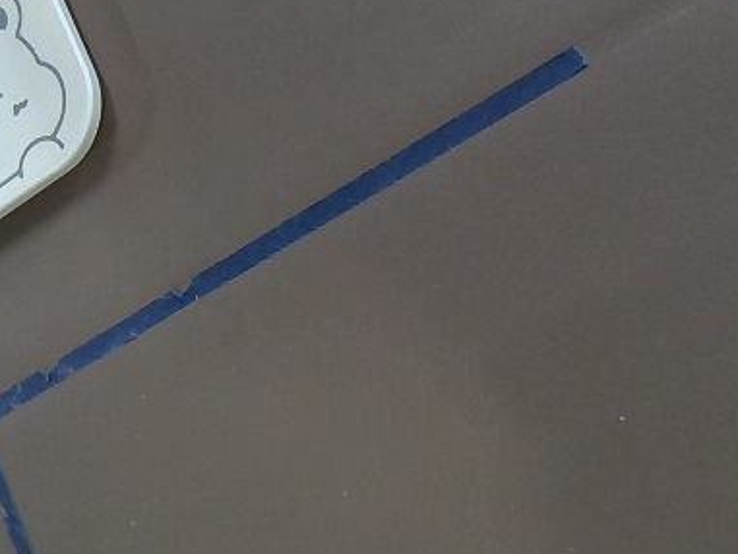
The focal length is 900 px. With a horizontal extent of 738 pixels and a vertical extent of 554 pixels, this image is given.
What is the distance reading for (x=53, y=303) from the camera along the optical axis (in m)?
0.416

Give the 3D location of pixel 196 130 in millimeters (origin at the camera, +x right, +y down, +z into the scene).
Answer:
(-74, -63, 389)

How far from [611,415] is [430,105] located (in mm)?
136

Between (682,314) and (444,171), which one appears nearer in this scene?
(682,314)

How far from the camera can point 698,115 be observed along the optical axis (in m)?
0.313

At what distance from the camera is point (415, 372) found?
0.351 m

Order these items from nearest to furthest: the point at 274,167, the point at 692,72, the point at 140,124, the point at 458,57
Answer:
the point at 692,72, the point at 458,57, the point at 274,167, the point at 140,124

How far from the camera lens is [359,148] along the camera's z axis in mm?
361

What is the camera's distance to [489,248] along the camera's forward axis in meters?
0.340

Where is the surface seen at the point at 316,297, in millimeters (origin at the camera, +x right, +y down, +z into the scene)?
(-21, 8, 367)

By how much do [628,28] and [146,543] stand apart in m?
0.292

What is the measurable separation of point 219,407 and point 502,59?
185mm

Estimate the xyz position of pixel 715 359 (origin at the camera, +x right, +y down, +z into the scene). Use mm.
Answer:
(121, 29, 310)

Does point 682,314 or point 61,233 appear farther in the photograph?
point 61,233

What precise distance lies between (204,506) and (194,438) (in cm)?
2.9

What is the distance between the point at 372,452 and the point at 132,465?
115 mm

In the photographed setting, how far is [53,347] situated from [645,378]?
26.3 centimetres

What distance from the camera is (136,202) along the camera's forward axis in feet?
1.312

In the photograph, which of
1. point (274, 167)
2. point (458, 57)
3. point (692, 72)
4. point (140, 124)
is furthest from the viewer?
point (140, 124)

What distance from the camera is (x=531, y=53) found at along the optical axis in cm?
33.5

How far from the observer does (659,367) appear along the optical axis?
316 millimetres

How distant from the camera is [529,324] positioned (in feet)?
1.097

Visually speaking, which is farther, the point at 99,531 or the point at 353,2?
the point at 99,531
